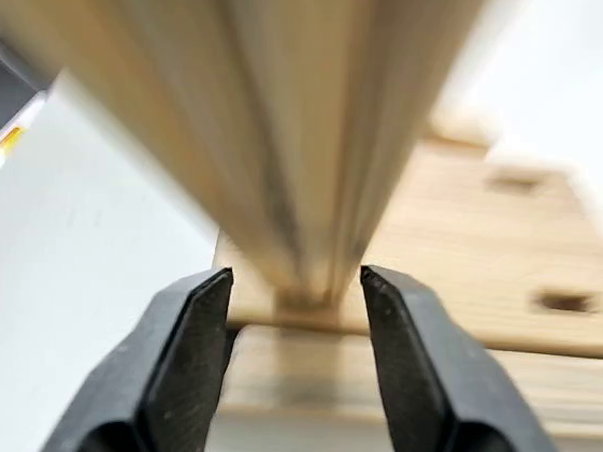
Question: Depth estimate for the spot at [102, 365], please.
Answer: 0.059m

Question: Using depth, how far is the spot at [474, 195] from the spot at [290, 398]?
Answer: 0.130m

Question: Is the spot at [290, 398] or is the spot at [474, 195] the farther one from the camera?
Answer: the spot at [474, 195]

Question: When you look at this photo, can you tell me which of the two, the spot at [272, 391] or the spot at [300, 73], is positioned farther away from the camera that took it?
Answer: the spot at [272, 391]

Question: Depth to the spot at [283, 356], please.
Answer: 0.115m

